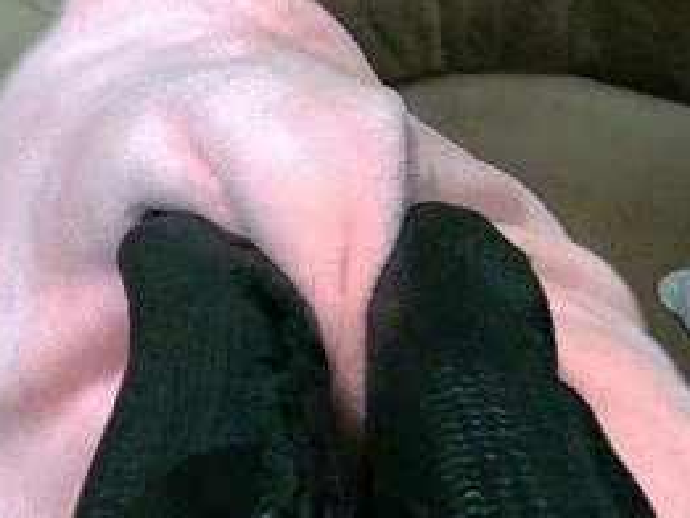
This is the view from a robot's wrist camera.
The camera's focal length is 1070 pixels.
**So how far away from us is point 77,241 in this picture?
[A] 16.1 cm
[B] 10.4 cm
[C] 24.9 cm**
B

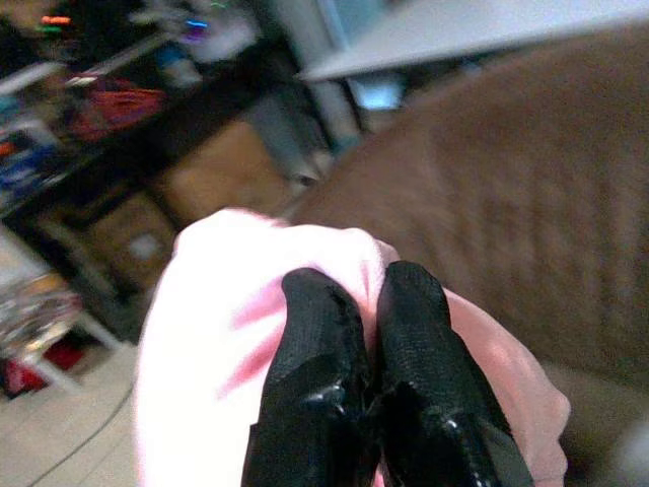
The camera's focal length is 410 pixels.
**So how far away from us is point 427,328 in this picture?
[A] 4.5 cm
[B] 7.1 cm**
B

